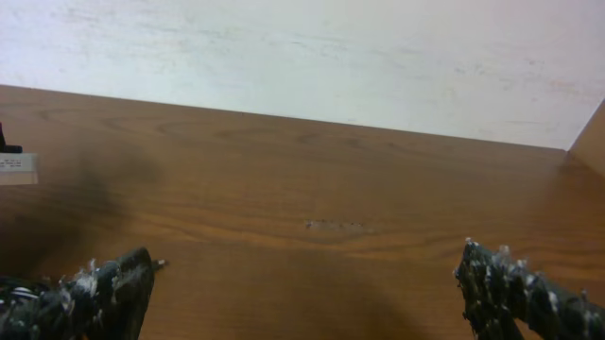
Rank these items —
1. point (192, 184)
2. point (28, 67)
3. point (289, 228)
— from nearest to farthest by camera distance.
1. point (289, 228)
2. point (192, 184)
3. point (28, 67)

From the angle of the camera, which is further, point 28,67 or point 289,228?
point 28,67

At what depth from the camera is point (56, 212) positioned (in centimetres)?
33.0

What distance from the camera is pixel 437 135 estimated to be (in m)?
0.621

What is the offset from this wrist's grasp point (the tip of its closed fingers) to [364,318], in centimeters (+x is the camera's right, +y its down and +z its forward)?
(5.6, 9.5, 17.0)

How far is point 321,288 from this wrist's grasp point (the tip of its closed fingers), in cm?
20.7

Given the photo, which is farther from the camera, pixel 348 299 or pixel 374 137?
pixel 374 137

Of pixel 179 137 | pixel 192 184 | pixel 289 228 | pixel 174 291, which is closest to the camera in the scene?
pixel 174 291

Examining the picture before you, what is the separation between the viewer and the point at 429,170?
0.496 metres

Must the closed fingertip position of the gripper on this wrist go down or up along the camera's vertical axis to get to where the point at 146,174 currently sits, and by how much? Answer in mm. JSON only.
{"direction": "up", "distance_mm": 28}

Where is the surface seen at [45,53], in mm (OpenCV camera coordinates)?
(-469, -213, 562)

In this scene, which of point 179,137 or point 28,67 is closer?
point 179,137

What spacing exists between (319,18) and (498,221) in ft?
1.366

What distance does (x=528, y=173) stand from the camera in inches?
20.66

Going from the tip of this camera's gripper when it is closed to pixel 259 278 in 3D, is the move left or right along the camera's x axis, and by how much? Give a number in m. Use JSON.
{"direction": "left", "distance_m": 0.038}

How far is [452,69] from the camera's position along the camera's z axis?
0.559 metres

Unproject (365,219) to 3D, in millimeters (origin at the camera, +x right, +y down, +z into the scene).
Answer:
(80, 62, 376)

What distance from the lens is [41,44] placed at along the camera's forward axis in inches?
21.82

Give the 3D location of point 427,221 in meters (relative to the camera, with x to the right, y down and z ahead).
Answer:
(0.161, 0.067, 0.385)

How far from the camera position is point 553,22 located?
517 mm

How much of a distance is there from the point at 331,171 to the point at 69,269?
328 millimetres

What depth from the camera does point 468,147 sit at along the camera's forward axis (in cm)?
58.8

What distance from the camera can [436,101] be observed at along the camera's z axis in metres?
0.590

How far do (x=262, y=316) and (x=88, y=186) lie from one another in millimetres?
274

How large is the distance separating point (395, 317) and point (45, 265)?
12.48 inches

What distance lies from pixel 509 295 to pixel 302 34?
0.534 meters

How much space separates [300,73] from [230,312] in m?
0.435
